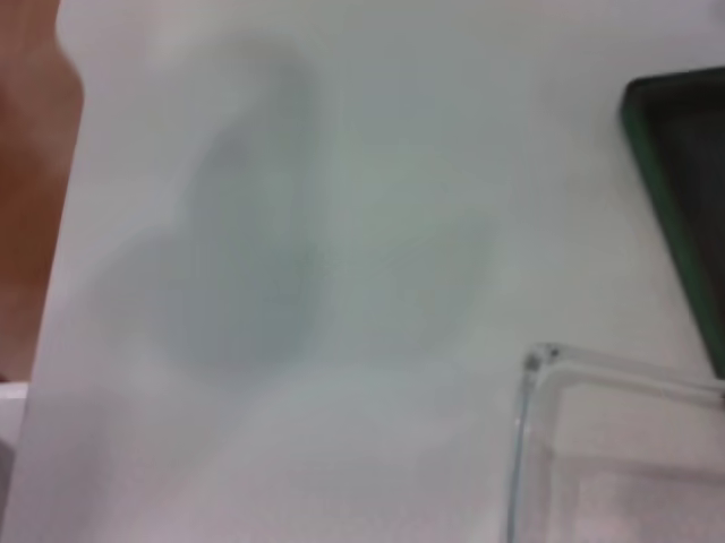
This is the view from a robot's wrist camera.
[request] Give me the range from the camera to pixel 290,468. I need it in centimetres.
[reply] 26.1
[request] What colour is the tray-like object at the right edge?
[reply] It is dark green, with a nearly black inside.
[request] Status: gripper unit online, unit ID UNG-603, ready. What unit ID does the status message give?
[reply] The unit ID is UNG-603.
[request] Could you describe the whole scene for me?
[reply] A mostly bare, pale surface fills the view, with soft shadows falling across its left and middle parts. A clear, see-through container sits at the lower right, and a dark tray-like object is partly visible above it. A brown area shows past the surface's edge on the left, and the whole image is blurry.
[request] Is pixel 591,446 farther from the camera than the case near 680,205, or is it the other way around?
[reply] case near 680,205
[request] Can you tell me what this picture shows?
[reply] It shows a blurry view of a pale surface with a clear container and part of a dark tray-like object on the right.
